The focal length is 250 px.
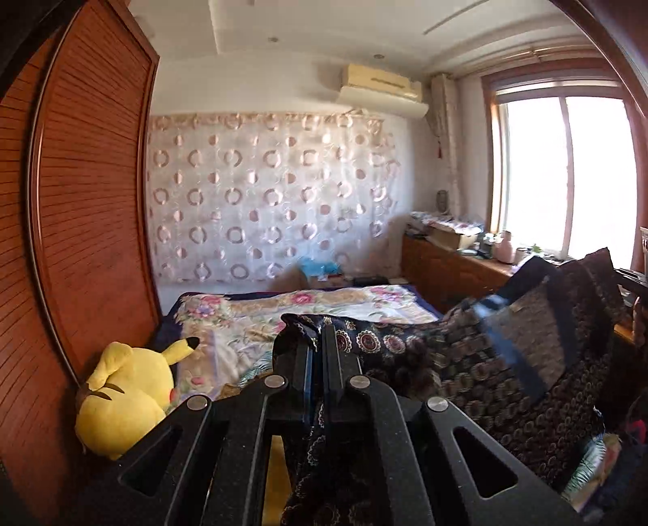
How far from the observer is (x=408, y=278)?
7.409ft

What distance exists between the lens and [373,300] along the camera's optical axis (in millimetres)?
1434

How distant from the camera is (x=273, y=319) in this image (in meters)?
1.19

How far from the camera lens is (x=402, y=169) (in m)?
2.08

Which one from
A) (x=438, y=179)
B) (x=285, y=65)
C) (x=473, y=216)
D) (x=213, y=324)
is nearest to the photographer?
(x=213, y=324)

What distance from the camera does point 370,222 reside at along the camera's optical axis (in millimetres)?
2136

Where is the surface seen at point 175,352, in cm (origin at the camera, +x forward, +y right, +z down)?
(62.9, -41.8, 23.4)

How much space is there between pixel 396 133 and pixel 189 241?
6.628ft

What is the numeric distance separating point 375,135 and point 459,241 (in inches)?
45.00

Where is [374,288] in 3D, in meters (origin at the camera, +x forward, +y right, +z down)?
(1.600, 0.373, 0.102)

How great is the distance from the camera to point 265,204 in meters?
1.88

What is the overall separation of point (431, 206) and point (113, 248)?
2.54 m

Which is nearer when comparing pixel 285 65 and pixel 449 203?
pixel 285 65

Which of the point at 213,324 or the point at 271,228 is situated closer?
the point at 213,324

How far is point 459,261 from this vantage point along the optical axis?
1651 millimetres

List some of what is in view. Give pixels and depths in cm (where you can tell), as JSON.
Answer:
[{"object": "bed", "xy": [307, 307], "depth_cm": 132.7}, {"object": "yellow plush toy", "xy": [125, 404], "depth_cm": 37.6}, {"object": "dark medallion-print garment", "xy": [478, 356]}]

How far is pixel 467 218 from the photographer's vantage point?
6.273 ft

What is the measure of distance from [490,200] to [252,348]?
203.2 cm
